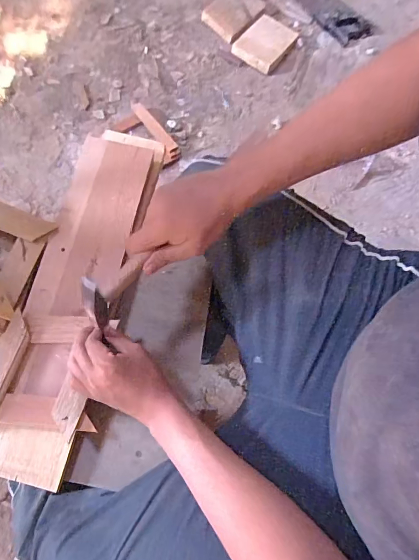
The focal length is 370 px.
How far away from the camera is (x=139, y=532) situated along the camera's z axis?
354 mm

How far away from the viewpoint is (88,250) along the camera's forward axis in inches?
21.31

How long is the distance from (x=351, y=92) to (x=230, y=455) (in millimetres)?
379

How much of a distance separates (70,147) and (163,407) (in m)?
1.104

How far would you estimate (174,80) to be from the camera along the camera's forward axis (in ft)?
4.802

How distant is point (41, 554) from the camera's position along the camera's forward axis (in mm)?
346

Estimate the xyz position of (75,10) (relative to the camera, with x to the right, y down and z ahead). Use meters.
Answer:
(-0.520, -0.945, 1.540)

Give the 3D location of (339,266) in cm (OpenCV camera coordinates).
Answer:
(14.8, -0.4, 49.4)

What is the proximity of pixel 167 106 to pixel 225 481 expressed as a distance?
4.323 feet

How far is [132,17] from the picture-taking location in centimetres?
157.6

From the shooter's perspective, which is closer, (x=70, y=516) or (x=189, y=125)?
(x=70, y=516)

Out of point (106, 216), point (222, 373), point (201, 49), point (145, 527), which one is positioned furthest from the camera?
point (201, 49)

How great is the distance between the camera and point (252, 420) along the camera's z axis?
42.1cm

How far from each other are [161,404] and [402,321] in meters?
0.240

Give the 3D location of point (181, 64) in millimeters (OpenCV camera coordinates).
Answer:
(-128, -713, 1498)

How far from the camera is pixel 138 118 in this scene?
51.60 inches

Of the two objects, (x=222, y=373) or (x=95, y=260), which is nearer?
(x=95, y=260)

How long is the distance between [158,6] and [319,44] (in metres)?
0.595

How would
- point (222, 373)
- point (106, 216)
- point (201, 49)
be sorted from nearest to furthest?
1. point (106, 216)
2. point (222, 373)
3. point (201, 49)

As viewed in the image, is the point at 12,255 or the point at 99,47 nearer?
the point at 12,255

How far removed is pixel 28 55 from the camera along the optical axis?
4.573 feet

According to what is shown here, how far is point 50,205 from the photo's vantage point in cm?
112.8

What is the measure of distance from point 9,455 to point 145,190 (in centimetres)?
43.2
